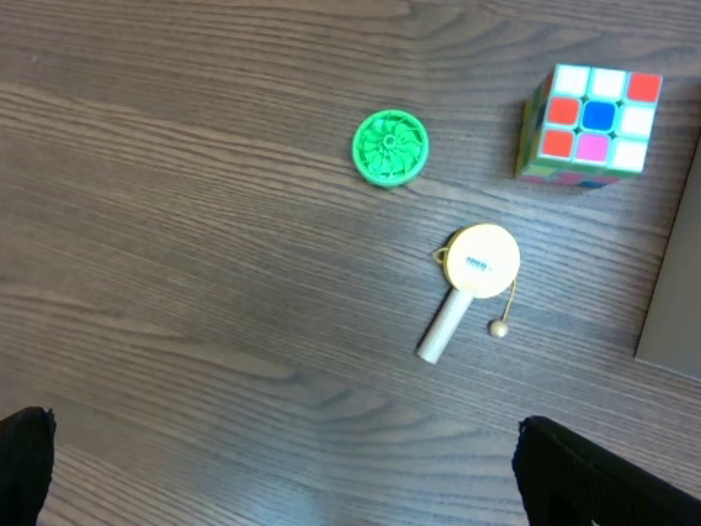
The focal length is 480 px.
If I exchange the positions of the colour cube at 589,110 and the handle, which way does the colour cube at 589,110 travel in this photo, left or right?
Answer: left
Which border of the frame, left or right, lies nearest the handle?
Answer: right
Which horizontal direction in the camera image points from the cream paddle toy at 479,257 toward the colour cube at 589,110: right or left?
Answer: right
In a vertically flipped version of this photo, is the cream paddle toy at 479,257 on the right or left?
Answer: right
